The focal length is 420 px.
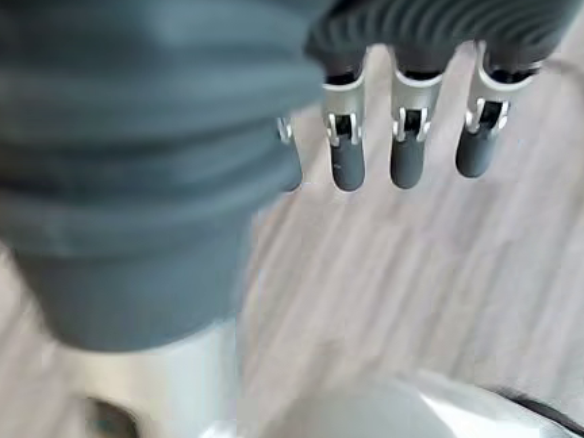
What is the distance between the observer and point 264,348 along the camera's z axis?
0.595 m

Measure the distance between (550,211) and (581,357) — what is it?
0.670 ft

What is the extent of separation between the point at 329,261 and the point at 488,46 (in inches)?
21.40

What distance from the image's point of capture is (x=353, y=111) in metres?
0.180

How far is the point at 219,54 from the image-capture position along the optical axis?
1.75 inches

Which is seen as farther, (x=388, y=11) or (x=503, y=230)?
(x=503, y=230)

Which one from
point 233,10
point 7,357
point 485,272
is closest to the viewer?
point 233,10

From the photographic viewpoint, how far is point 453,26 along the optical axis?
71 millimetres

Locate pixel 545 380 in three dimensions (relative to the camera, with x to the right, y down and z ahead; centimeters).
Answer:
(31.7, 20.1, 49.4)

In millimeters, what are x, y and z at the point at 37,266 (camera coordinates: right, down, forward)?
(-36, 7, 64)

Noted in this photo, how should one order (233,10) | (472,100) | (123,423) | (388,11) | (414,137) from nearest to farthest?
(233,10) → (388,11) → (123,423) → (472,100) → (414,137)

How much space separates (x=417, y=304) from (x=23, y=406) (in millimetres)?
623

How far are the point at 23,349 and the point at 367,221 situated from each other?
58.7 cm

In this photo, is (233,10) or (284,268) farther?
(284,268)

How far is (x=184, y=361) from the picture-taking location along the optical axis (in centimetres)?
8.1

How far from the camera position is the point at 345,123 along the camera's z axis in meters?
0.187

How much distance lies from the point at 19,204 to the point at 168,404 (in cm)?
4.9

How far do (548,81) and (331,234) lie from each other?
42.0 cm

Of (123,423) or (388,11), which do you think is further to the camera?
(123,423)

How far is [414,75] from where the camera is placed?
152 mm

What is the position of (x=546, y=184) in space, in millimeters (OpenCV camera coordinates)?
(369, -50, 604)

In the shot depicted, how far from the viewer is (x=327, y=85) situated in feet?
0.513

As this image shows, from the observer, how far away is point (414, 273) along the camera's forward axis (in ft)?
1.925
